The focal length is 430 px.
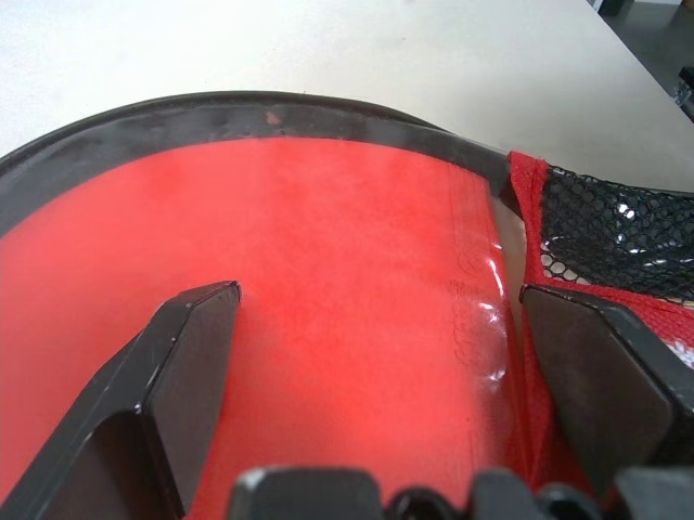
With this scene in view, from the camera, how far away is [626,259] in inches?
4.52

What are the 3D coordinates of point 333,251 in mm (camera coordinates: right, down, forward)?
(-4, -3, 120)

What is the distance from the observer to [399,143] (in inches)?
5.91

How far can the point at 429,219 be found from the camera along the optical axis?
12.8 cm

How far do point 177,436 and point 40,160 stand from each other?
0.112m

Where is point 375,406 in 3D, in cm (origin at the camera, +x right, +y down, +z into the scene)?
(0.6, 3.2, 9.4)

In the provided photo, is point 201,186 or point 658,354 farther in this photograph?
point 201,186

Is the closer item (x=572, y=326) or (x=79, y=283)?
(x=572, y=326)

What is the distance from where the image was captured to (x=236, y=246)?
0.396ft

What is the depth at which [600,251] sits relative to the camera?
11.7 cm

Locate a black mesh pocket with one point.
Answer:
[618,233]

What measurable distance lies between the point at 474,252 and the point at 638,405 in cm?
6.2

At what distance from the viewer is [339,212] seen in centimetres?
13.0

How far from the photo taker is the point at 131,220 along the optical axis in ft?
0.405

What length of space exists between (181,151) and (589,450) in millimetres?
140

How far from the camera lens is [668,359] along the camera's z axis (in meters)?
0.064

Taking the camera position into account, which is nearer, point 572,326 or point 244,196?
point 572,326

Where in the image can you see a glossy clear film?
(476, 325)
